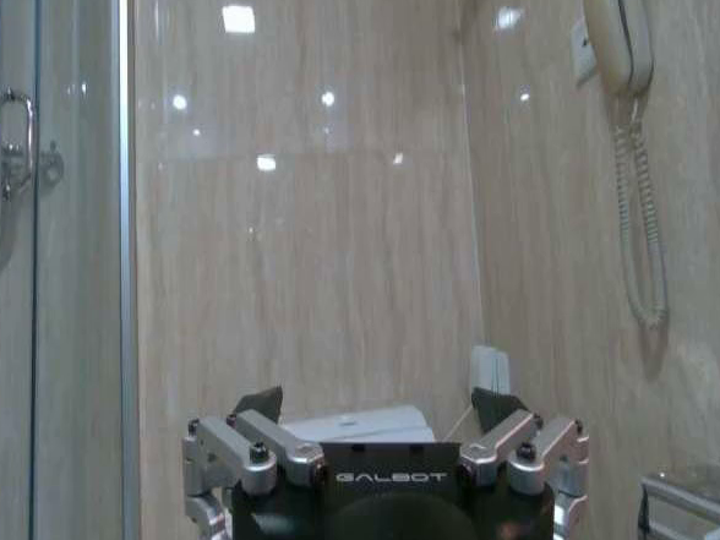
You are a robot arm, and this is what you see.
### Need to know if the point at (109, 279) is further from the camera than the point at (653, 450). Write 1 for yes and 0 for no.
1

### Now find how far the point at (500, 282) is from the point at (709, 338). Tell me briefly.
roughly 61.0cm

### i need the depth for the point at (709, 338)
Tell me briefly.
The camera is 58.4cm from the point at (709, 338).

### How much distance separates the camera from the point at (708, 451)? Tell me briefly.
Roughly 59.1cm.

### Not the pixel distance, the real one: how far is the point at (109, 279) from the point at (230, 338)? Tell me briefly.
Roughly 36.2cm in a straight line.

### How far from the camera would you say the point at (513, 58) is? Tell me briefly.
106.8cm, roughly.

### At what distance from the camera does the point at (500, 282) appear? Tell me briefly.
Approximately 118.4cm.

